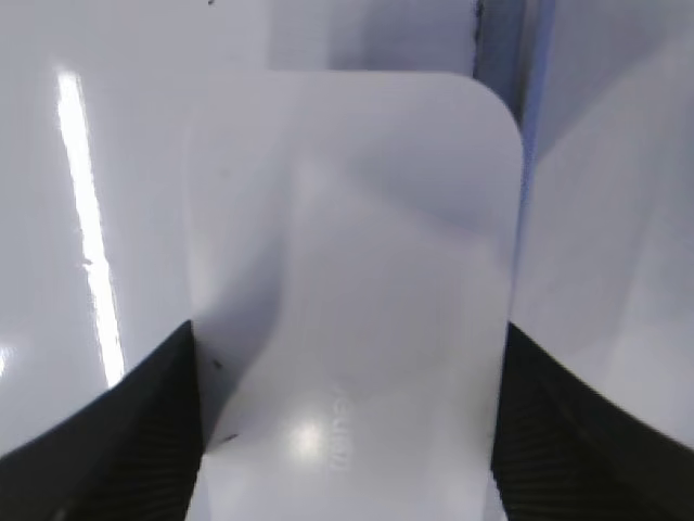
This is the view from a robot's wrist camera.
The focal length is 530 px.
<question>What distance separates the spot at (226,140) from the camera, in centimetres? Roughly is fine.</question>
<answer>9 centimetres</answer>
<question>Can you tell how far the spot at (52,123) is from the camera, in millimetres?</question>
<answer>149 millimetres</answer>
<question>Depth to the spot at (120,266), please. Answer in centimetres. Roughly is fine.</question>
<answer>17 centimetres</answer>
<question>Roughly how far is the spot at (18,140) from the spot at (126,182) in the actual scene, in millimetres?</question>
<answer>32 millimetres</answer>
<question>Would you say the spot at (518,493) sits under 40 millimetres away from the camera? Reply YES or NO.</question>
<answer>NO</answer>
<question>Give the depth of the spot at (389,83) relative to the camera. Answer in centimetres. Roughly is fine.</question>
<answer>9 centimetres</answer>
